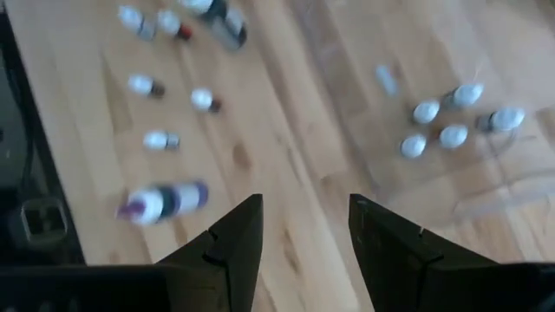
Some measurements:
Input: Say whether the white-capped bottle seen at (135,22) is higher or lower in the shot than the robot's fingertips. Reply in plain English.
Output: The white-capped bottle seen at (135,22) is higher in the shot.
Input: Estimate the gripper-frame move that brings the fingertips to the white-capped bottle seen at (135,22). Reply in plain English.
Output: Go 17.7 cm to the left, 8.6 cm up and 25.3 cm forward.
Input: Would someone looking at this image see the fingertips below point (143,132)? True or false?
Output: True.
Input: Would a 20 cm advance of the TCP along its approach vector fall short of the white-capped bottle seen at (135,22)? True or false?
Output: true
